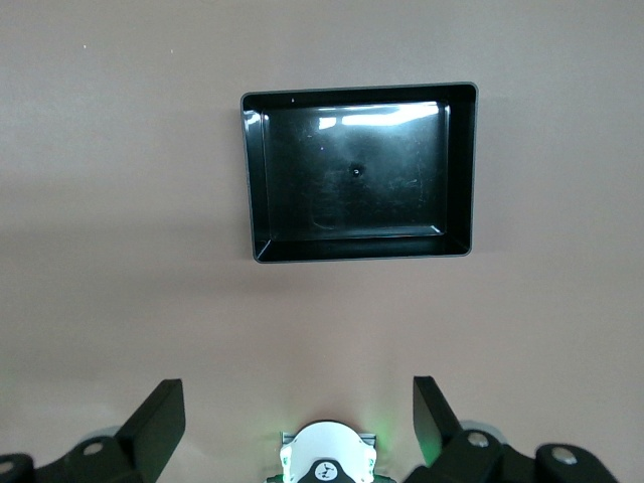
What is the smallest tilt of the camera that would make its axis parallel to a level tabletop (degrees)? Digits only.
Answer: 77
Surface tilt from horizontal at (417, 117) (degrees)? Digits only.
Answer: 0
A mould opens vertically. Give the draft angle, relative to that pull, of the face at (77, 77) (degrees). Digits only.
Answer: 90
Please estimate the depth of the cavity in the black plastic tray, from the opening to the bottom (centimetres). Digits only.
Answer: 7
